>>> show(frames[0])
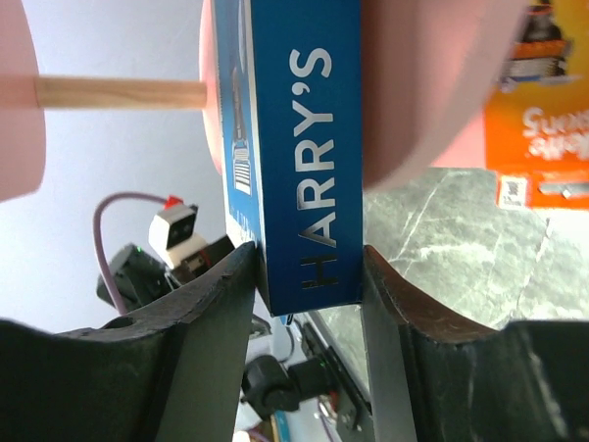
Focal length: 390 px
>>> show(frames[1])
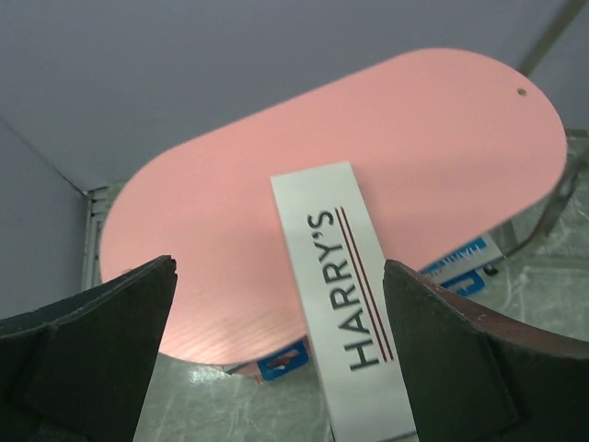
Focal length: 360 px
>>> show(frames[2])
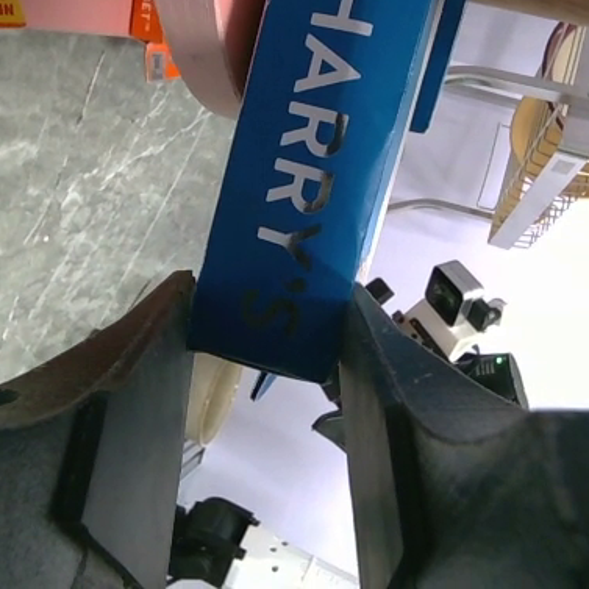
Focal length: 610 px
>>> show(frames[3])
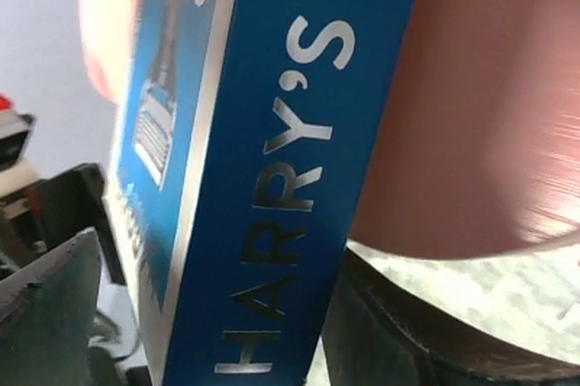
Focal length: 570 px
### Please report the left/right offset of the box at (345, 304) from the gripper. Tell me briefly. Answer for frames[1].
Approximately 36 mm to the right.

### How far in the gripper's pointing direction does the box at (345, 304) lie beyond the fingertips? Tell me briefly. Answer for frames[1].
Something like 16 mm.

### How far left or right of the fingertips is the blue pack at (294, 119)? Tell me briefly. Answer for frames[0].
Approximately 3 mm to the left.

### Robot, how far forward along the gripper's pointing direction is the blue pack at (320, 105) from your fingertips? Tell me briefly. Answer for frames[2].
Approx. 15 mm.

